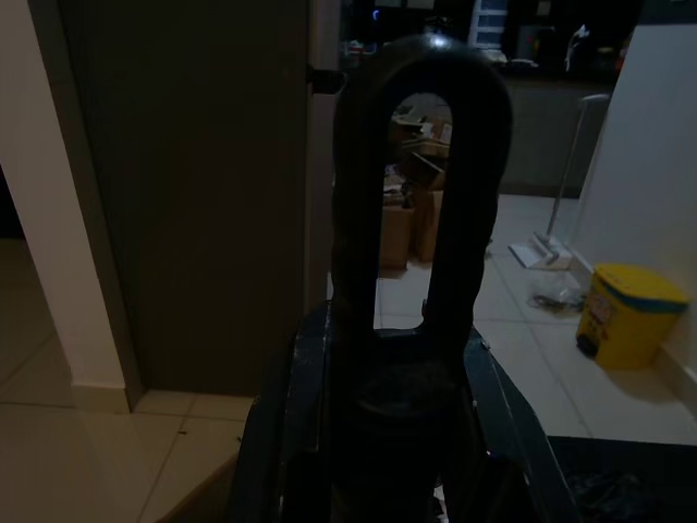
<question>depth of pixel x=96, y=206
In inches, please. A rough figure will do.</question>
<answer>Depth: 37 in.</answer>
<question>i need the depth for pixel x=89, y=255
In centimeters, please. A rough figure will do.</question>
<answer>I'd estimate 95 cm.</answer>
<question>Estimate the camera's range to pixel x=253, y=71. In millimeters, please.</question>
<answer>Close to 835 mm.</answer>
